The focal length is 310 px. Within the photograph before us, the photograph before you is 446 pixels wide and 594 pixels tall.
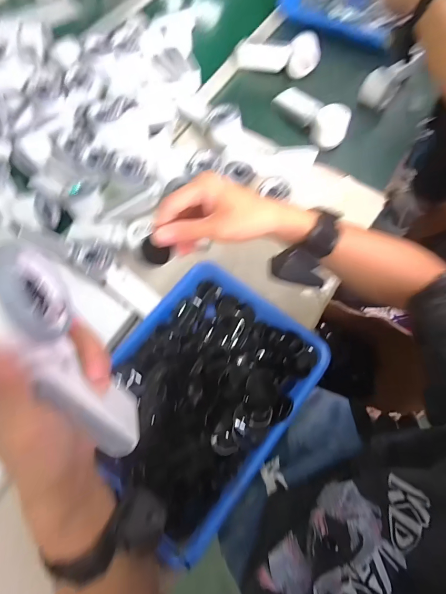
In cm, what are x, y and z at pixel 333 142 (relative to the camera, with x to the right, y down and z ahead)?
(21.3, -29.7, 58.9)

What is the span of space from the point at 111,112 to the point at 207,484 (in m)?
0.659

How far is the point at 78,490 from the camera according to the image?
8.52 inches

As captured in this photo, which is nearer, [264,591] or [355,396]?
[264,591]

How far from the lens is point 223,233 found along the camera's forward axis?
29.8 cm

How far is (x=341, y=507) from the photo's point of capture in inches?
14.95

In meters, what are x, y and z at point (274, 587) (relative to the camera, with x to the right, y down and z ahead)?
(0.060, 0.339, 0.357)

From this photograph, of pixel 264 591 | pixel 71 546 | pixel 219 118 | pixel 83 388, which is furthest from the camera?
pixel 219 118

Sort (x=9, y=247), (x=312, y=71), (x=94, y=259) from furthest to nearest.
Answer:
(x=312, y=71), (x=94, y=259), (x=9, y=247)

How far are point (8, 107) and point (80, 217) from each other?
31.4 cm

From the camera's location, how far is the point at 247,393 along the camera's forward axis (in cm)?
40.9

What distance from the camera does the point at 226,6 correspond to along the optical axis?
2047 mm

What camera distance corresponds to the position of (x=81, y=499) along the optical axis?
221 millimetres

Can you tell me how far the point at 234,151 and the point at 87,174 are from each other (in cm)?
26.0

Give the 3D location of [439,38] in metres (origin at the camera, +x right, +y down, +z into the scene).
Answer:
(0.338, -0.405, 0.478)

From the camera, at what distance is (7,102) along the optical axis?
0.605 meters

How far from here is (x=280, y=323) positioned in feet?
1.522

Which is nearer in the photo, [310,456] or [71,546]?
[71,546]

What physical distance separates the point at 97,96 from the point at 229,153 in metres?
0.316

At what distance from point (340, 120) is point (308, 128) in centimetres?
6.3

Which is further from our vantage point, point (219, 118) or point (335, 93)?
point (335, 93)

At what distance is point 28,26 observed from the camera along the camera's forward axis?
67.3cm

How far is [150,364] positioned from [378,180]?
1.997ft
